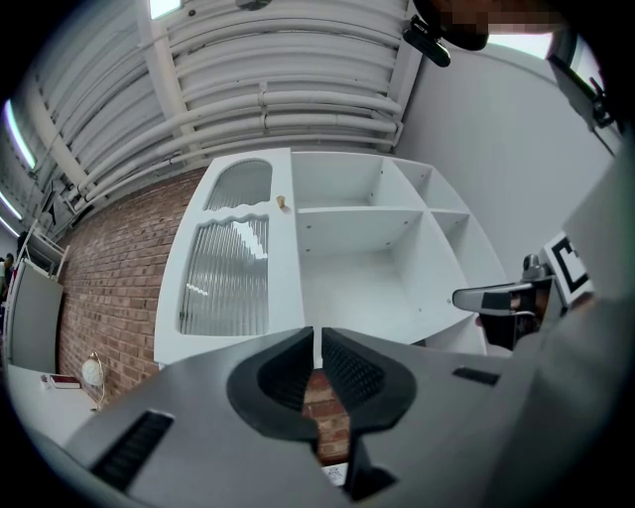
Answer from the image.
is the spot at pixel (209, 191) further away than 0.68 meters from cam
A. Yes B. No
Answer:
B
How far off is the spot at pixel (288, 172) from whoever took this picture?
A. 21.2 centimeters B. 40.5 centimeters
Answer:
B
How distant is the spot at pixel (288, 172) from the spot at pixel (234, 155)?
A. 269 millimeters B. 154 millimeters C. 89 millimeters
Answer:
A
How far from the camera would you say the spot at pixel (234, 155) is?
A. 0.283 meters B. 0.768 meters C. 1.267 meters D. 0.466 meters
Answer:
D
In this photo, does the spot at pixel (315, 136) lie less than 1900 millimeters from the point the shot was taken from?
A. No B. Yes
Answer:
B
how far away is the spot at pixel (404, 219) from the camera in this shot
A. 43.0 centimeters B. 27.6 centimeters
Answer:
A
